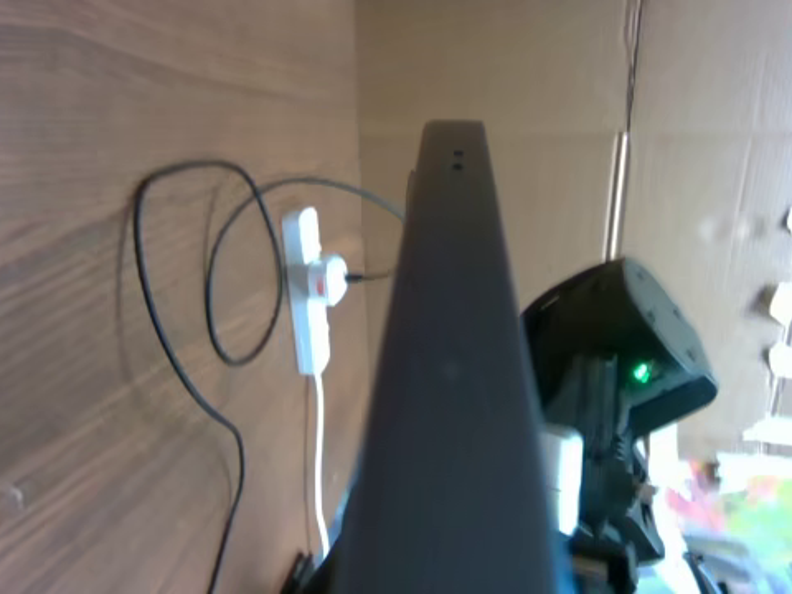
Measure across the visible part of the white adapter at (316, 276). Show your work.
Physical size ≈ 20.5 cm
Edges: (309, 208), (326, 363)
Apparent size = √((326 - 309)² + (363 - 208)²) = 156 px
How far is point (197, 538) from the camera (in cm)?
45.3
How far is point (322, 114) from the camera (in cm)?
73.0
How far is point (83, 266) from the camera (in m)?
0.320
